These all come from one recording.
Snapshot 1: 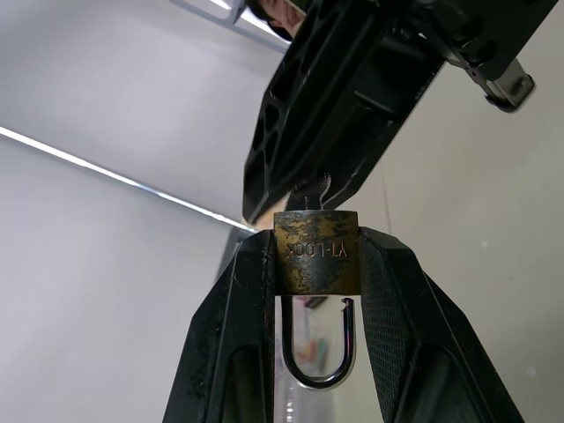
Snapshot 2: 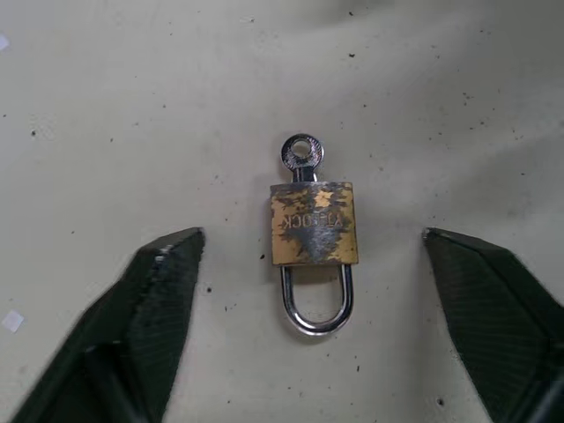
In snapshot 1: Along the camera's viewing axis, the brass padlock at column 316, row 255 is 0.09 m out.
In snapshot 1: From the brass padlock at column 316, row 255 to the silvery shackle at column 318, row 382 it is 0.04 m.
